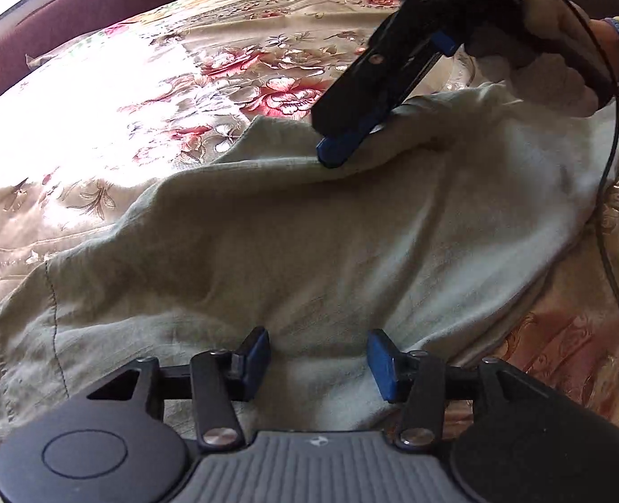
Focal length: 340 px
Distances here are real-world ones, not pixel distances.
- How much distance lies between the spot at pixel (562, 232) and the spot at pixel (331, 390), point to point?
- approx. 16.2 cm
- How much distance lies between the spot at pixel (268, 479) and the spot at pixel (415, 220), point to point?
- approx. 16.2 cm
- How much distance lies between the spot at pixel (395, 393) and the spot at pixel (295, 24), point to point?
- approx. 61.0 cm
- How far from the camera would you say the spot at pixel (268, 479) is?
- approx. 4.8 cm
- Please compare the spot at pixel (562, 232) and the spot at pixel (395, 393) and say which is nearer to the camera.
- the spot at pixel (395, 393)
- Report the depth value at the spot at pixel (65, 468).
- approx. 4.1 cm
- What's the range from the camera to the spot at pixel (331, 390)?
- approx. 13.2 cm
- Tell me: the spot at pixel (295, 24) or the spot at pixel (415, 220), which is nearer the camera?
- the spot at pixel (415, 220)
